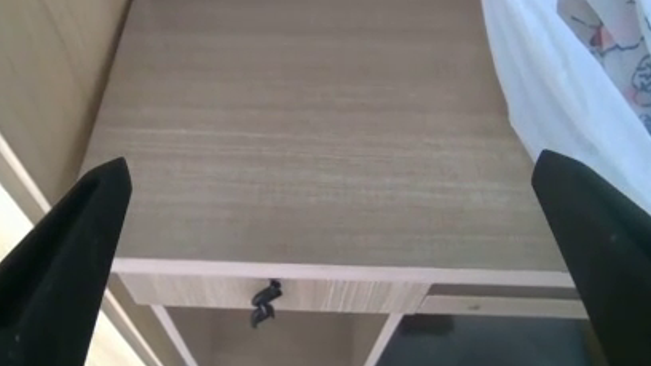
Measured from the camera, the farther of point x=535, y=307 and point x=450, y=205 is point x=535, y=307.
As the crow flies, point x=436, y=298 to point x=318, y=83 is 0.235 m.
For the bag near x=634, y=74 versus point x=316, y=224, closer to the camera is point x=316, y=224.
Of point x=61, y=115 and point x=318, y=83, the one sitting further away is point x=318, y=83.
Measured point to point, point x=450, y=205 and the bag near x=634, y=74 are 0.247 m apart.
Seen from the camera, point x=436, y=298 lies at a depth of 0.515 m.
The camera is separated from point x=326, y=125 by 0.489 m.
